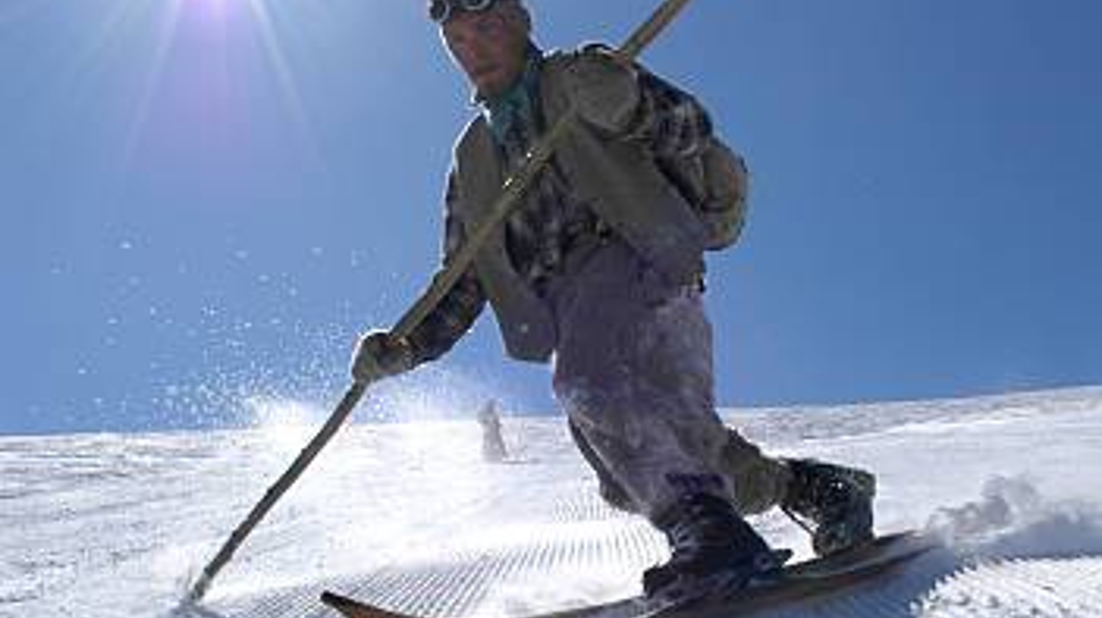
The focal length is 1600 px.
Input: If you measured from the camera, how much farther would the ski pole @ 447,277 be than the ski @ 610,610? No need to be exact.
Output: It's 76 centimeters deeper.
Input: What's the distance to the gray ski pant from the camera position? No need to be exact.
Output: 359 centimeters.
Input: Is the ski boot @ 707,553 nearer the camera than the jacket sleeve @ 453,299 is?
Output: yes
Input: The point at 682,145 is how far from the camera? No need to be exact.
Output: About 378 centimeters.
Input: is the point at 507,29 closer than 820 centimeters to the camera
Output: yes
